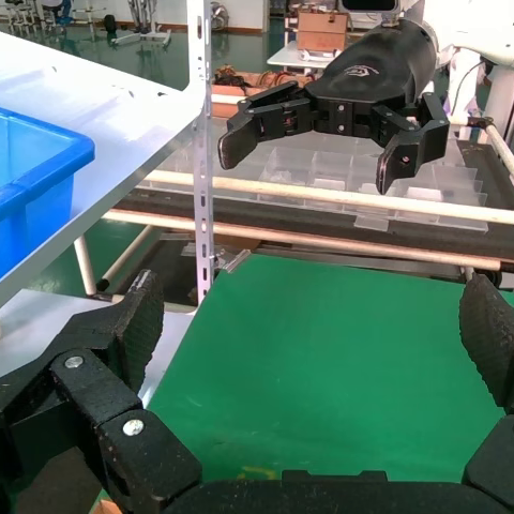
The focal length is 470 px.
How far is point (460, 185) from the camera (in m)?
1.093
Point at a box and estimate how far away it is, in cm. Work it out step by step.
Location: (320, 26)
Opposite edges: (298, 31), (346, 32)
Size in pixels = sqrt((346 - 298)^2 + (32 - 31)^2) = 48 px
Physical size: about 34.1 cm
Distance from the camera = focal length * physical size / size in pixels = 470 * 34.1 / 48 = 333.9 cm
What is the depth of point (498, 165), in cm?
120.6
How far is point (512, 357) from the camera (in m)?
0.124
